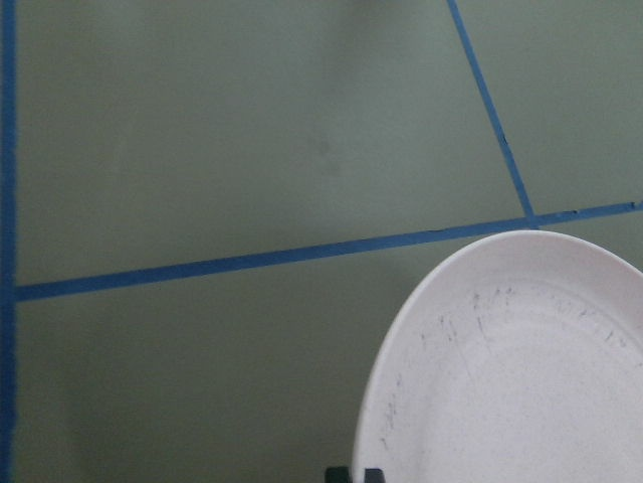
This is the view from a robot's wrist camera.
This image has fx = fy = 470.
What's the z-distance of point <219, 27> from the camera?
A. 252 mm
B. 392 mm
B
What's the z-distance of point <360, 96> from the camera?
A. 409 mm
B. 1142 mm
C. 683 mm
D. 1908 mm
A
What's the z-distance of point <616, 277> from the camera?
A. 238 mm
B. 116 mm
A
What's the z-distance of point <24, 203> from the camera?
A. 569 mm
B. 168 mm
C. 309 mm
C
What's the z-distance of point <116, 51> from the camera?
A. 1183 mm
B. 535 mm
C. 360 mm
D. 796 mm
C
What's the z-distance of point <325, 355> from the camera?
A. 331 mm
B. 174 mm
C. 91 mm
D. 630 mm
A
